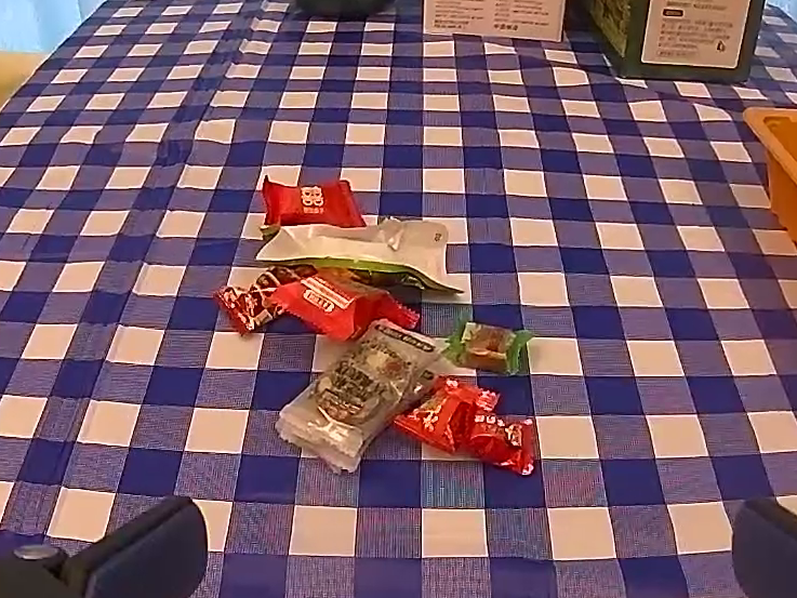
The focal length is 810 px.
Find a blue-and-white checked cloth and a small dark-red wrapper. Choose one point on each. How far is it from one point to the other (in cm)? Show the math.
Blue-and-white checked cloth: pixel (56, 372), depth: about 38.3 cm
Small dark-red wrapper: pixel (327, 201), depth: about 47.1 cm
Difference in the image plane: about 16.3 cm
Depth difference = 47.1 - 38.3 = 8.8 cm
Total distance = sqrt(difference in the image plane^2 + depth difference^2) = sqrt(16.3^2 + 8.8^2) = 18.5 cm
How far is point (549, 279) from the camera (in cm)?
46.6
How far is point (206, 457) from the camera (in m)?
0.354
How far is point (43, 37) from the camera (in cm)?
117.8
